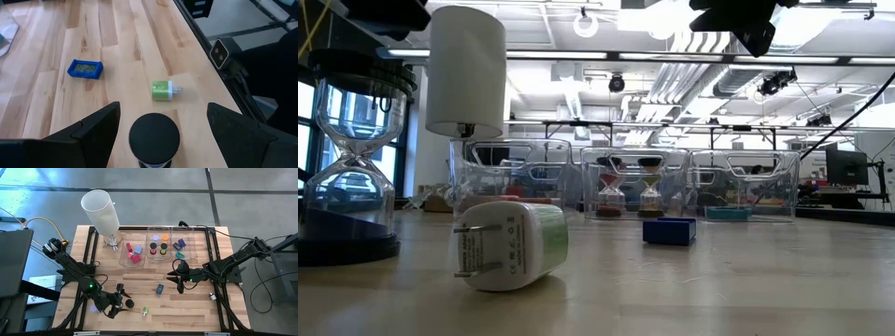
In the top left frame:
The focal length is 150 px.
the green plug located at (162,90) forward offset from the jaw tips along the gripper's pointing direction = 13 centimetres
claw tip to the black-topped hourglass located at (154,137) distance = 4 centimetres
